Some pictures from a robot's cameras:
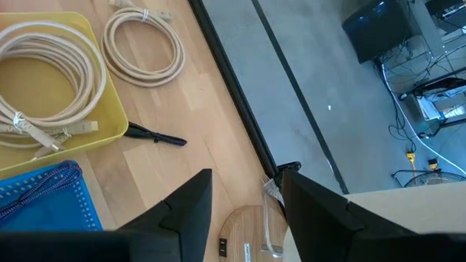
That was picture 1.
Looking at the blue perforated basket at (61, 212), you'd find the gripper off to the right in this shot.
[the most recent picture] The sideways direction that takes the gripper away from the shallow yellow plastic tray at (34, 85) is right.
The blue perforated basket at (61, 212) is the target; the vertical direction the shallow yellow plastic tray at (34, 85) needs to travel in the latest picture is down.
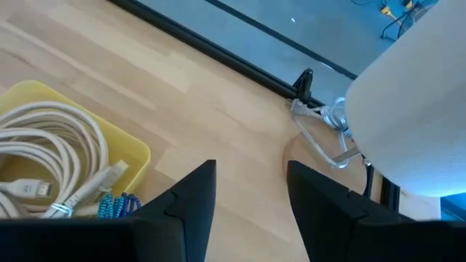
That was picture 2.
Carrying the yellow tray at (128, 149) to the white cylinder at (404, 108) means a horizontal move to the right in the frame.
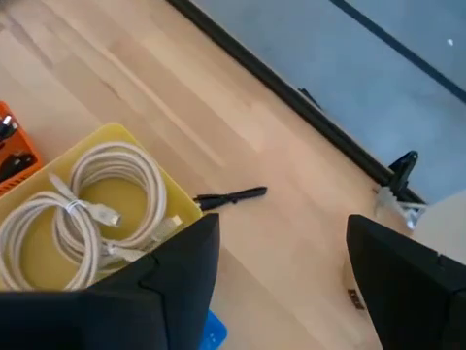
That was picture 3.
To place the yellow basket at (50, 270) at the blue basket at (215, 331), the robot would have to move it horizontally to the right in the image.
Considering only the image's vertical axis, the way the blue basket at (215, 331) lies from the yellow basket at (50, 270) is down.
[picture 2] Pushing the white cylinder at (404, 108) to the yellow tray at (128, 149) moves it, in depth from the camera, farther
